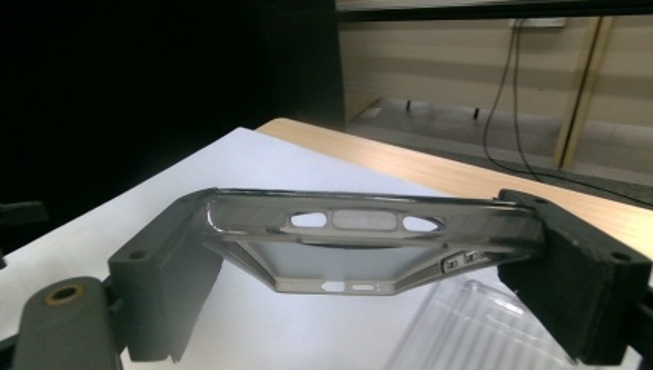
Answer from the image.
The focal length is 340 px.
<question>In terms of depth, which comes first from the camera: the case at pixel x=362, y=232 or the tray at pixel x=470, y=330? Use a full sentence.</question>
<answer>Between the case at pixel x=362, y=232 and the tray at pixel x=470, y=330, the one that comes first in depth is the case.</answer>
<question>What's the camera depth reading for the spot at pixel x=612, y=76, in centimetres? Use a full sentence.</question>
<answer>The distance between the lens and the spot at pixel x=612, y=76 is 113.3 centimetres.</answer>
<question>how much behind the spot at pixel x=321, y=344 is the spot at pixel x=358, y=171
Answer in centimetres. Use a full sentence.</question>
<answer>The offset in depth of the spot at pixel x=358, y=171 relative to the spot at pixel x=321, y=344 is 20.3 centimetres.</answer>
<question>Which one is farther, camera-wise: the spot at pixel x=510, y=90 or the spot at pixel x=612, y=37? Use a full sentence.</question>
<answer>Measured from the camera, the farther of the spot at pixel x=510, y=90 and the spot at pixel x=612, y=37 is the spot at pixel x=510, y=90.</answer>
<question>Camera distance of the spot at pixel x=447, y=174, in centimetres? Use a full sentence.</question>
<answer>Looking through the camera, the spot at pixel x=447, y=174 is about 48.8 centimetres away.</answer>
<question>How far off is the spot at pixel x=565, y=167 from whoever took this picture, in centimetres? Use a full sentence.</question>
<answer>The distance between the lens and the spot at pixel x=565, y=167 is 142.0 centimetres.</answer>
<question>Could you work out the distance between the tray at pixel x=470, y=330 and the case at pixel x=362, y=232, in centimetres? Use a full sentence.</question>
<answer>Going straight from the tray at pixel x=470, y=330 to the case at pixel x=362, y=232 covers 26.0 centimetres.</answer>
